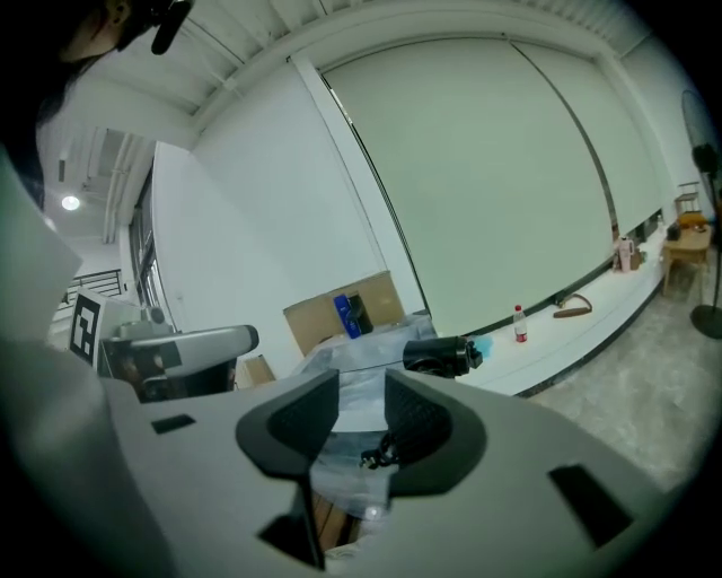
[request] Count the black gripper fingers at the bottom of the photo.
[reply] Two fingers
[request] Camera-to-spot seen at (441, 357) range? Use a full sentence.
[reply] From the lens, the spot seen at (441, 357) is about 27.0 centimetres away.
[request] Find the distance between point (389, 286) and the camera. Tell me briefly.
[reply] Point (389, 286) appears at a camera distance of 69.8 centimetres.
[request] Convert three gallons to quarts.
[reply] 12 quarts
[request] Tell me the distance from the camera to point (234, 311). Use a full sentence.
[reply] From where the picture was taken, point (234, 311) is about 97.9 centimetres away.
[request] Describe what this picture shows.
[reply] A fisheye view from a gripper with two black fingers shows a bright white room with large pale window blinds, a long white ledge holding a few items, and a cardboard box near the middle.
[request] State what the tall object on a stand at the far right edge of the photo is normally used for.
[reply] It is a fan, normally used to move air and cool a room.
